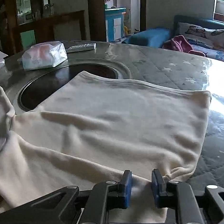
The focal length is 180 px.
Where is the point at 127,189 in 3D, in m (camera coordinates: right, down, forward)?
(0.009, 0.049, 0.105)

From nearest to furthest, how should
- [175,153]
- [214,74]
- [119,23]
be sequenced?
[175,153]
[214,74]
[119,23]

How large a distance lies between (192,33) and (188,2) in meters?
0.447

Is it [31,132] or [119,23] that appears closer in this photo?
[31,132]

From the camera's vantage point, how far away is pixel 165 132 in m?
0.221

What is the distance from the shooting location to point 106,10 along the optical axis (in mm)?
2683

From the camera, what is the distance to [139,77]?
378mm

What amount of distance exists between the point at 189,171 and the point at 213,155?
2.05 inches

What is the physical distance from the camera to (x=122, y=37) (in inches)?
145.92

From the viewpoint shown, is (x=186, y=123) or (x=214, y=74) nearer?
(x=186, y=123)

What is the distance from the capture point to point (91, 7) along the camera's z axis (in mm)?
2183

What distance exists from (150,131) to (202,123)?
0.079 metres

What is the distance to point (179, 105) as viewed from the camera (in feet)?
0.889

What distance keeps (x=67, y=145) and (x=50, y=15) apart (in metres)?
2.690

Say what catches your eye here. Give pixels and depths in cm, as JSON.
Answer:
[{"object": "cream long-sleeved garment", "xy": [117, 114], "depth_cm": 26.4}, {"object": "remote", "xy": [81, 47], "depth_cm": 59.9}, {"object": "tissue pack", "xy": [44, 58], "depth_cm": 46.8}]

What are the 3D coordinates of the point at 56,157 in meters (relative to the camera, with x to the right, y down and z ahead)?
(-0.067, 0.051, 0.199)

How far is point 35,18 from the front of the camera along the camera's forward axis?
86.55 inches

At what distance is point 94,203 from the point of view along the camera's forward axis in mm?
75
